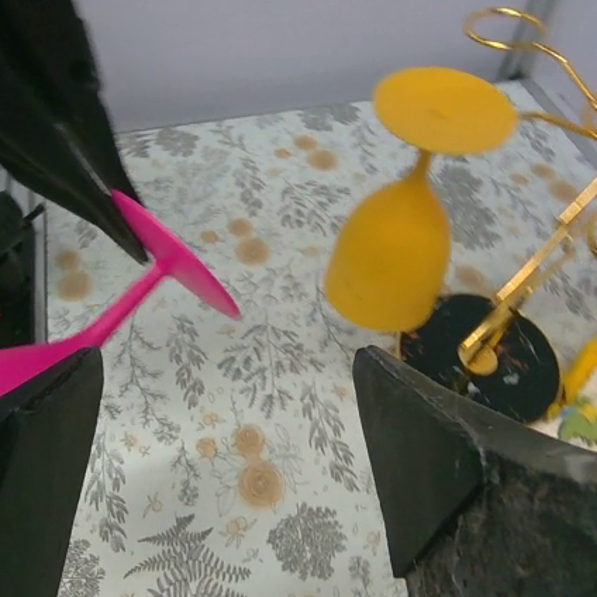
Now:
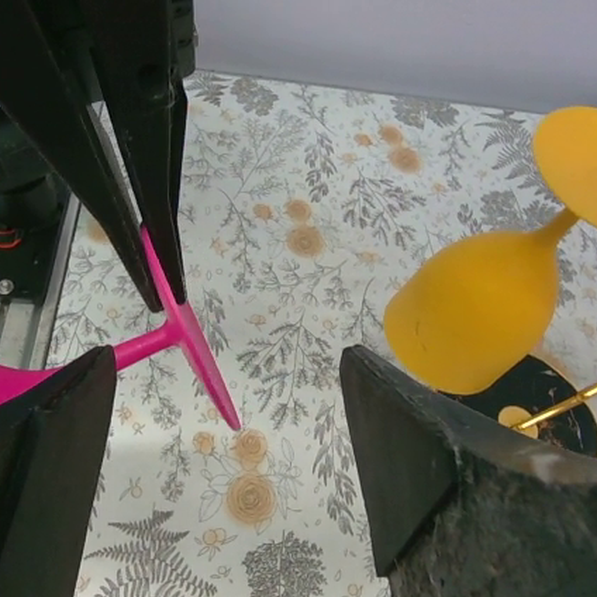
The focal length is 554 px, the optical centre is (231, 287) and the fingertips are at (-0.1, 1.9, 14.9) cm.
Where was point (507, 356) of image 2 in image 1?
[427, 285]
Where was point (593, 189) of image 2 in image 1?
[429, 127]
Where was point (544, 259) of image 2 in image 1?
[422, 195]
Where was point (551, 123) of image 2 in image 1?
[387, 88]
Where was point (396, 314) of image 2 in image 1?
[332, 281]
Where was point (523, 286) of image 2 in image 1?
[415, 221]
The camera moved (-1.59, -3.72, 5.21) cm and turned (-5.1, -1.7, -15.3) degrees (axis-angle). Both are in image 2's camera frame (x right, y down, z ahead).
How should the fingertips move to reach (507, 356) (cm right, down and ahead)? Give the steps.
In image 1: (427, 285)
Lens distortion: small
With the camera's turn undone = (427, 285) rotated by (5.1, 1.7, 15.3) degrees = (446, 291)
Parallax in y = 291 − 356 = -65 px
Pixels from centre = 291 − 287 = 4 px
Depth = (focal length × move down − pixels from centre × move ahead) / parallax = (554 × (-3.72) − 4 × 5.21) / (-65) = (-2060.88 − 20.84) / (-65) = -2081.72 / (-65) = 32.0 cm
Right of the camera ≈ 16.1 cm
Down from the camera ≈ 4.0 cm
From the fingertips = (right, down, depth) − fingertips = (16.1, 4.0, 32.0) − (-0.1, 1.9, 14.9) = (16.2, 2.1, 17.1) cm
Between the fingers? no
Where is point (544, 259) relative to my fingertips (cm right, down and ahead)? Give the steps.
In image 1: (422, 195)
Lens distortion: small
With the camera's turn undone = (422, 195) rotated by (5.1, 1.7, 15.3) degrees = (468, 201)
Parallax in x = 468 − 544 = -76 px
Pixels from centre = 468 − 231 = 237 px
Depth = (focal length × move right − pixels from centre × move ahead) / parallax = (554 × (-1.59) − 237 × 5.21) / (-76) = (-880.86 − 1234.77) / (-76) = -2115.63 / (-76) = 27.8 cm
Right of the camera ≈ 15.9 cm
Down from the camera ≈ -1.4 cm
From the fingertips = (right, down, depth) − fingertips = (15.9, -1.4, 27.8) − (-0.1, 1.9, 14.9) = (16.0, -3.3, 12.9) cm
Between the fingers? no
